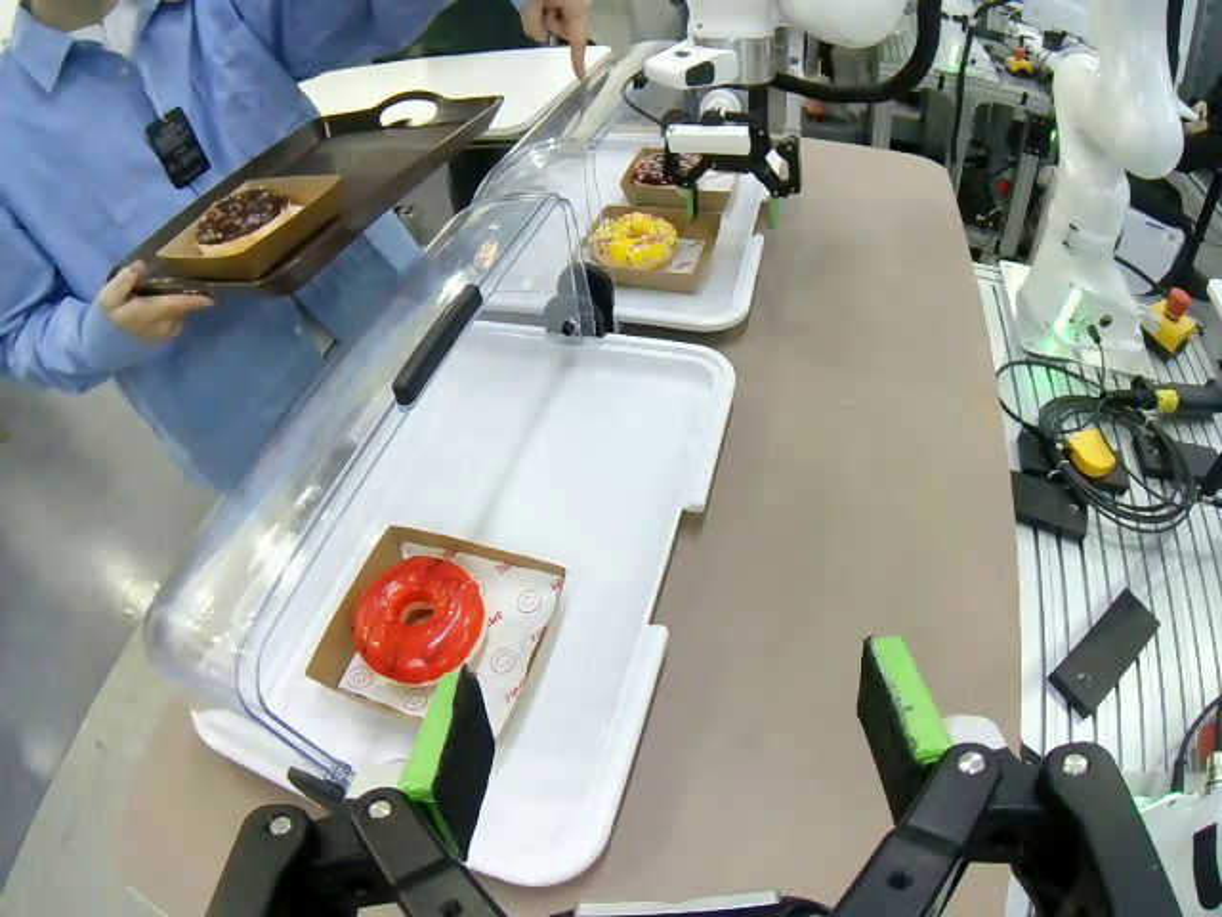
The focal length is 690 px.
> In a selfie-style mirrored version of this photo, is the red donut at x=422, y=621 on the left side?
no
> If the red donut at x=422, y=621 were pushed straight toward the yellow sprinkled donut at x=634, y=239, which way would it move from the camera's view, left or right?
right
> Moving your eyes downward from the top of the picture, which do you hit first: the red donut at x=422, y=621 or the yellow sprinkled donut at x=634, y=239?
the yellow sprinkled donut
